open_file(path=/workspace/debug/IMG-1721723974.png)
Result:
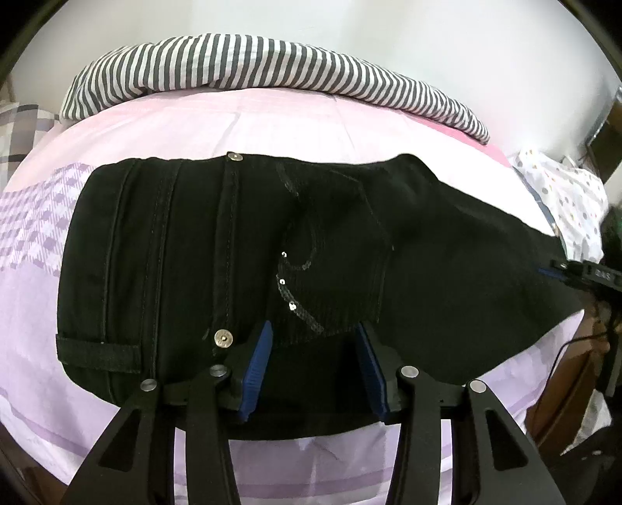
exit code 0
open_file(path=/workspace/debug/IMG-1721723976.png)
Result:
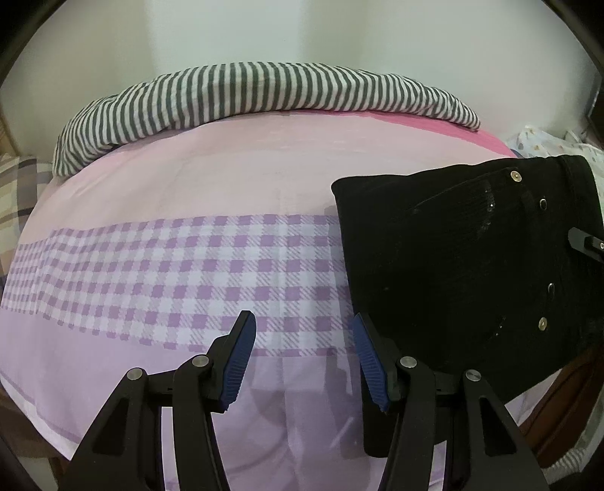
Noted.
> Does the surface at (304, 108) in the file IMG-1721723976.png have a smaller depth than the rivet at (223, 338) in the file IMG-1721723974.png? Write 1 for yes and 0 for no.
0
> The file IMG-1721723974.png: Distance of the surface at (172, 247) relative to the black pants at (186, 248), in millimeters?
8
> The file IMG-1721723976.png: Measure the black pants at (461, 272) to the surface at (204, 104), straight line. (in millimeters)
402
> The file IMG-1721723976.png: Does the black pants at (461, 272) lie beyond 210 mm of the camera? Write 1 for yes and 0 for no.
0
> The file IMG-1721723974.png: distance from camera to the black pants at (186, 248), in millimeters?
112
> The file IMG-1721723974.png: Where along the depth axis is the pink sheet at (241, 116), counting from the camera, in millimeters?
259
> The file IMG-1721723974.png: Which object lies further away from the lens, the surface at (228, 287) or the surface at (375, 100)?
surface at (375, 100)
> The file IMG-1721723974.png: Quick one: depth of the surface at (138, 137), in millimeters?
203
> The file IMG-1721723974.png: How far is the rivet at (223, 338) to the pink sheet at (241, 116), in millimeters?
276
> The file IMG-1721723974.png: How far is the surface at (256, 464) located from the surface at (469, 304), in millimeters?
201
